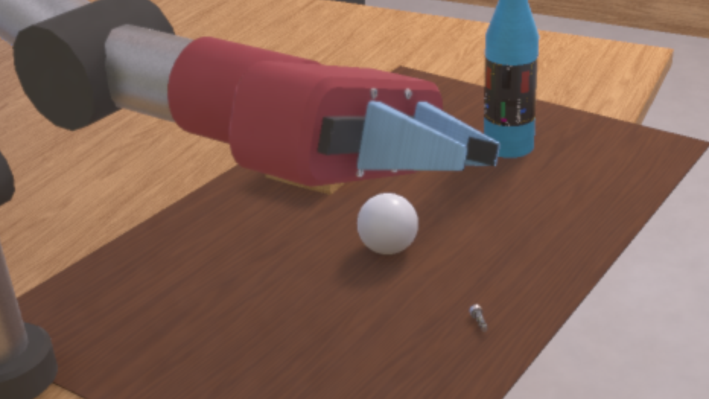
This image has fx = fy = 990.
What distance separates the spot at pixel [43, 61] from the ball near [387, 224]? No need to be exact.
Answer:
45 centimetres.
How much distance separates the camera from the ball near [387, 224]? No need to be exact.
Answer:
94 centimetres.
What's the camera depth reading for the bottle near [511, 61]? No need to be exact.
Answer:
108 centimetres.
